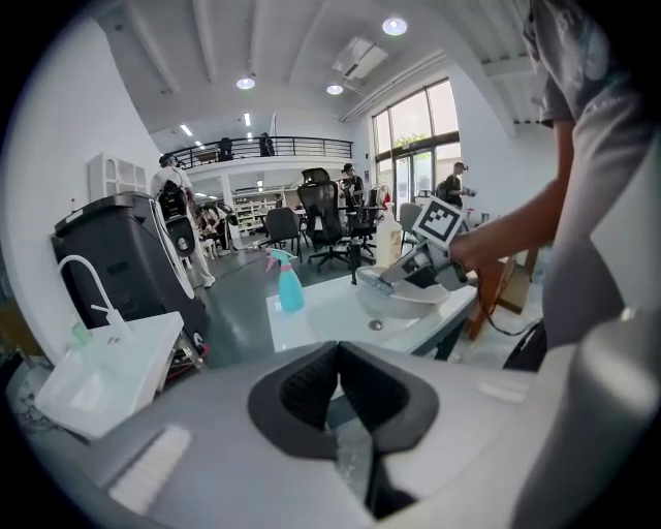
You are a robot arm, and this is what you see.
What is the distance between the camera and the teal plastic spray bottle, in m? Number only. 0.47
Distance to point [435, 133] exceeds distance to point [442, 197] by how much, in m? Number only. 0.49
